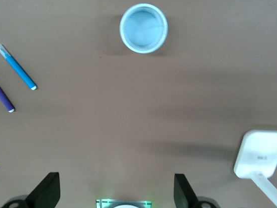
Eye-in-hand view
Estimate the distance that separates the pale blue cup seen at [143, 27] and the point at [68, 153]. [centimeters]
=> 42.9 cm
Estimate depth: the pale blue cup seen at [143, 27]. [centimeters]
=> 46.3 cm
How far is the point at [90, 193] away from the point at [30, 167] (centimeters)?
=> 21.7 cm
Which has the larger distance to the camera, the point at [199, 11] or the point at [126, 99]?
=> the point at [126, 99]
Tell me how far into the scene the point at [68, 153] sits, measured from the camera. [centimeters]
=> 59.7 cm
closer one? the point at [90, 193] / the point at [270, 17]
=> the point at [270, 17]
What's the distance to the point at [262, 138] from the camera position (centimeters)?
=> 56.6 cm
